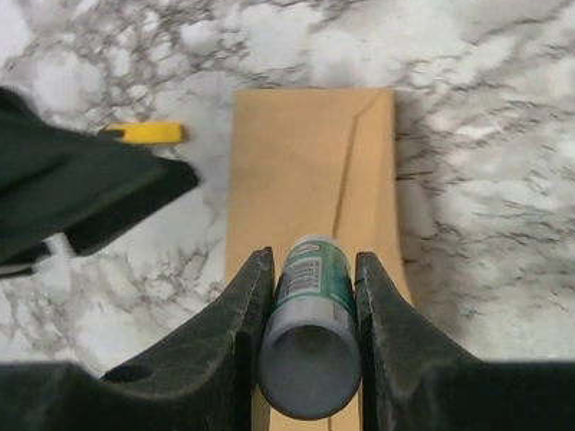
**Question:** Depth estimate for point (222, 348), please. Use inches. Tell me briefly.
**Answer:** Point (222, 348) is at a depth of 3 in.

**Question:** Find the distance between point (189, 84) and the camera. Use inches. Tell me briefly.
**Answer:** Point (189, 84) lies at roughly 15 in from the camera.

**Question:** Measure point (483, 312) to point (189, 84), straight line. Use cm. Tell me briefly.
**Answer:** The direct distance between point (483, 312) and point (189, 84) works out to 25 cm.

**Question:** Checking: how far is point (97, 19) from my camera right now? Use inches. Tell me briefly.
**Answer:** Point (97, 19) appears at a camera distance of 18 in.

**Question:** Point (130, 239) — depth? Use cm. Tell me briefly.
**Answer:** Along the camera's viewing axis, point (130, 239) is 44 cm out.

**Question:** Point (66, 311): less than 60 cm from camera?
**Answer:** Yes

